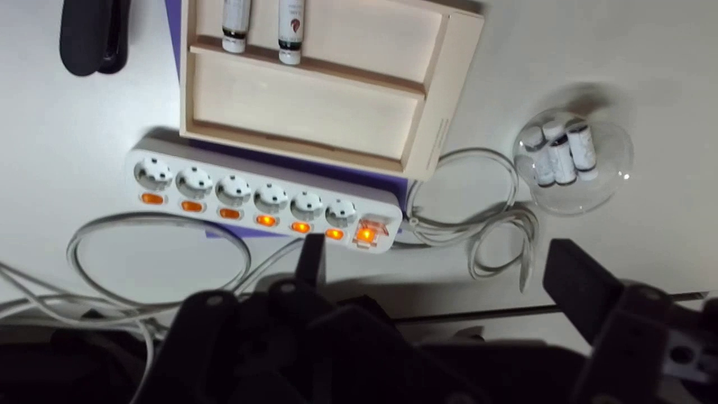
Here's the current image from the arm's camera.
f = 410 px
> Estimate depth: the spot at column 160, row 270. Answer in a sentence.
As far as I can tell, the spot at column 160, row 270 is 58.0 cm from the camera.
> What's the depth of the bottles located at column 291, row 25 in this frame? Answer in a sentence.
The estimated depth of the bottles located at column 291, row 25 from the camera is 41.6 cm.
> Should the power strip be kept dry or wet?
Dry
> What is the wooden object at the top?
It is a light wooden box with compartments.
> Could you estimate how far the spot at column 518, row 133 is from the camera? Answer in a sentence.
Along the camera's viewing axis, the spot at column 518, row 133 is 52.5 cm out.
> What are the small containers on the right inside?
Bowl
